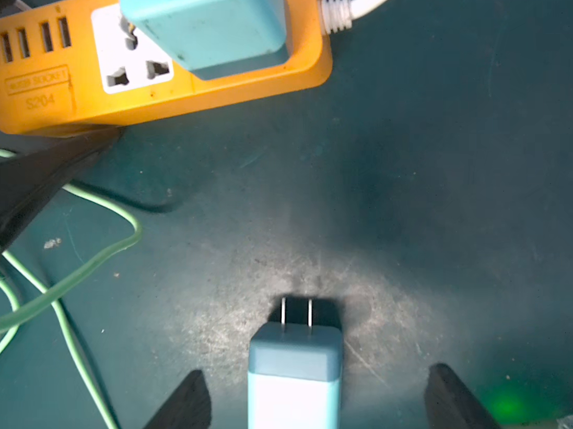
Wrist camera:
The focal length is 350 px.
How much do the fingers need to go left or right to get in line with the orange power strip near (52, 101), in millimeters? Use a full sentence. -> Taken left-right from the claw, the orange power strip near (52, 101) is located 117mm to the left.
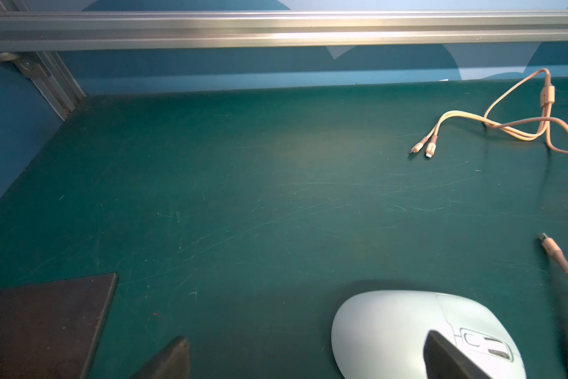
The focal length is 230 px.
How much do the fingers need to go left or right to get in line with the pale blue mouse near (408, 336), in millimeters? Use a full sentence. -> Taken left-right from the claw, the pale blue mouse near (408, 336) is located 59mm to the right.
